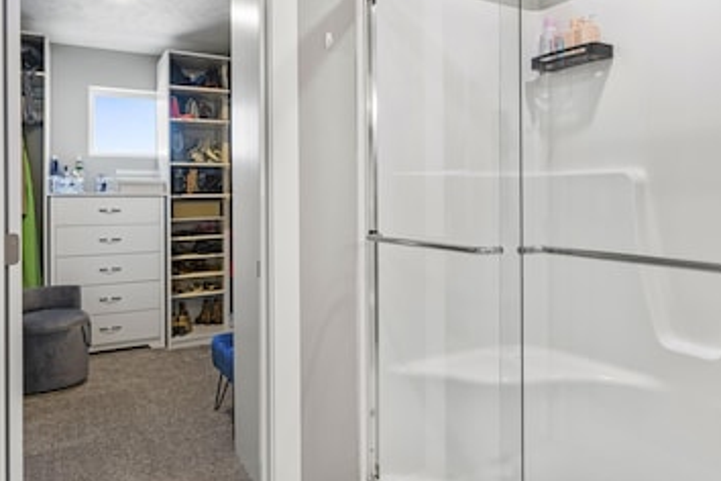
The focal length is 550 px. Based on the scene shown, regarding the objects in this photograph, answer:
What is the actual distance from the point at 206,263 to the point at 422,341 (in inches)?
133

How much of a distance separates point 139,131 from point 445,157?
3984 millimetres

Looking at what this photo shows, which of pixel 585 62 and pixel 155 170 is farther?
pixel 155 170

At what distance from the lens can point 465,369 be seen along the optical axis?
2031 millimetres

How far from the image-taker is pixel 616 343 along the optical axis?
1.99 m

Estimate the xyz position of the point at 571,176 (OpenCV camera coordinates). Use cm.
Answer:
(81, -25, 201)

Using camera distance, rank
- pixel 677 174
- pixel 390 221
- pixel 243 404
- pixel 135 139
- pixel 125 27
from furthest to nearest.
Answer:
pixel 135 139 → pixel 125 27 → pixel 243 404 → pixel 390 221 → pixel 677 174

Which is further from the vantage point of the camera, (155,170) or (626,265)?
(155,170)

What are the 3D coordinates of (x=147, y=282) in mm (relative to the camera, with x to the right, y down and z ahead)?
(-1741, 330, 4774)

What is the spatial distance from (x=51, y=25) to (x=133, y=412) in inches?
118

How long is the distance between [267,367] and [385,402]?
1.59 ft

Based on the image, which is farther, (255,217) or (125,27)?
(125,27)

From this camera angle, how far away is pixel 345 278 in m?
2.08

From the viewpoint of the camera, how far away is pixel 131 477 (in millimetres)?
2596

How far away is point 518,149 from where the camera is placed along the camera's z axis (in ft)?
5.93

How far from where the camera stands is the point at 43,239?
4572mm

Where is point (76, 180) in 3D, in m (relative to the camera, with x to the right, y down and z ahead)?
(-2.37, -0.53, 4.85)

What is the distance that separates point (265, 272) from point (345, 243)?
0.31 metres

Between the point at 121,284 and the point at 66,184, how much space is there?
95 centimetres

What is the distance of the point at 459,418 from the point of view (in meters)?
2.03

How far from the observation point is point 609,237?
1.93 m

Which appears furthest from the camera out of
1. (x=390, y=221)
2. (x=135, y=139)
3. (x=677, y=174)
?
(x=135, y=139)

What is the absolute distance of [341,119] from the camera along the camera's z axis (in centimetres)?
203
